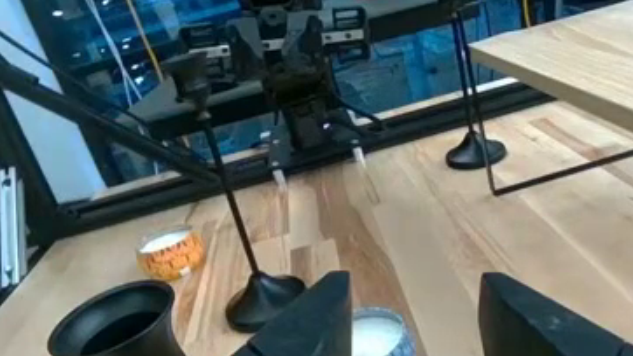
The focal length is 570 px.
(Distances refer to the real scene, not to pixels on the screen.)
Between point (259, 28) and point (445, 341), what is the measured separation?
13.45 inches

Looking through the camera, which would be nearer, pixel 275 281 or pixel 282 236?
pixel 275 281

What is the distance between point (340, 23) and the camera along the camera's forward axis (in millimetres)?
564

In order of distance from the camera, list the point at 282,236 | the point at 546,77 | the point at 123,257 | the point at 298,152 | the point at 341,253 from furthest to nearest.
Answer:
the point at 298,152, the point at 123,257, the point at 282,236, the point at 341,253, the point at 546,77

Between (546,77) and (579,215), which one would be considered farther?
(579,215)

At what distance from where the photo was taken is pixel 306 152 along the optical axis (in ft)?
2.538

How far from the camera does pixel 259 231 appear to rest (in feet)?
2.051

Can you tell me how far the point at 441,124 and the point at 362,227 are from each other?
26.8cm

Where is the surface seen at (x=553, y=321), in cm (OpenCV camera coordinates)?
(3.4, 2.1, 7.8)

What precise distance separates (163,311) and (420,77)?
2.947 m

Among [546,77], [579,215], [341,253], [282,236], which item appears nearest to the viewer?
[546,77]

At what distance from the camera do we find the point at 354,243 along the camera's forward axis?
1.758 ft

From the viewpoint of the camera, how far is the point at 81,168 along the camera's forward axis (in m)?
3.079

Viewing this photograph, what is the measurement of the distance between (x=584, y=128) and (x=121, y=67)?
10.619ft

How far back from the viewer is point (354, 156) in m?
0.755

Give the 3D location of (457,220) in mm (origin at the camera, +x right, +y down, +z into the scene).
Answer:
(132, 40, 518)

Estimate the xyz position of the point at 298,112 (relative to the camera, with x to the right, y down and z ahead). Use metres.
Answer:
(-0.021, -0.085, 0.754)

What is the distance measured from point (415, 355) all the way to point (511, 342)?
29.9 cm

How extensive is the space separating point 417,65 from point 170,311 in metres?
2.943

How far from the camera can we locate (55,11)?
11.095 ft

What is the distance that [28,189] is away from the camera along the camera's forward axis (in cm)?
76.2

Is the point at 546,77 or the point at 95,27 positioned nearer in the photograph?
the point at 546,77

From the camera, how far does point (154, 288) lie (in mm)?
163
